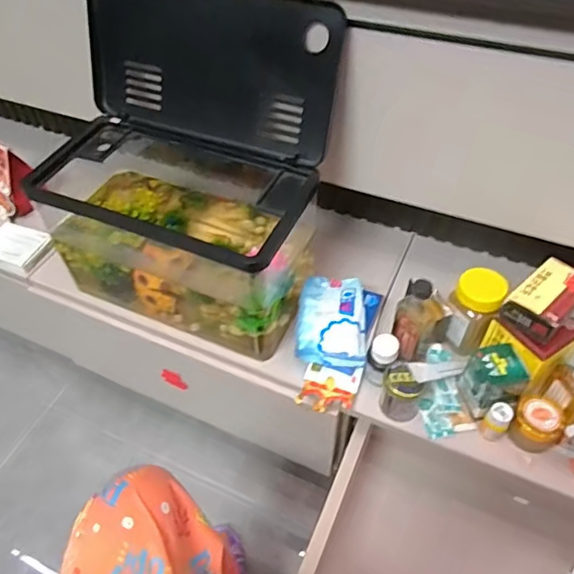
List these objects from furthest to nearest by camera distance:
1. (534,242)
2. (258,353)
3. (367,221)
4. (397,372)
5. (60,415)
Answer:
(60,415) → (367,221) → (534,242) → (258,353) → (397,372)

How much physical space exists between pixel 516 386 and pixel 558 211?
321mm

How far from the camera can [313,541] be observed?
61.9 cm

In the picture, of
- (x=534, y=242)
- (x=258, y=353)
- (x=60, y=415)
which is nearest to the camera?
(x=258, y=353)

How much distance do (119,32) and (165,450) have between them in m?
0.723

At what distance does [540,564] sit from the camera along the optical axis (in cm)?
73.6

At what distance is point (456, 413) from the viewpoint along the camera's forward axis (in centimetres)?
62.9

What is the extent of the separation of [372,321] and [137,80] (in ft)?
1.573

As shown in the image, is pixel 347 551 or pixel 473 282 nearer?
pixel 473 282

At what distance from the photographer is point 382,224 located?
869mm

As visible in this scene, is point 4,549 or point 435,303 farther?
point 4,549

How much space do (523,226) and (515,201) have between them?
0.139ft

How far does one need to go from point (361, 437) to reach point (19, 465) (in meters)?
0.672

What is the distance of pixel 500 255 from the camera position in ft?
2.690

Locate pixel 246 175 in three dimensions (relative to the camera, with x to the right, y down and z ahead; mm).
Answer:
(-69, -193, 874)

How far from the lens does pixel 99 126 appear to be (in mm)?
732

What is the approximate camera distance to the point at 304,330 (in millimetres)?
668

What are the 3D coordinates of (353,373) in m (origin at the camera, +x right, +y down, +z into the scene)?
(0.087, 0.114, 0.665)

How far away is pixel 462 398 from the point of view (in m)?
0.639

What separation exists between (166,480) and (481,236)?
0.606 meters

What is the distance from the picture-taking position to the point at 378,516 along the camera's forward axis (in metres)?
0.789

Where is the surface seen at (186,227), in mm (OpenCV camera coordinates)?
(-155, -92, 783)

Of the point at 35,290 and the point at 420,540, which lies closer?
the point at 420,540
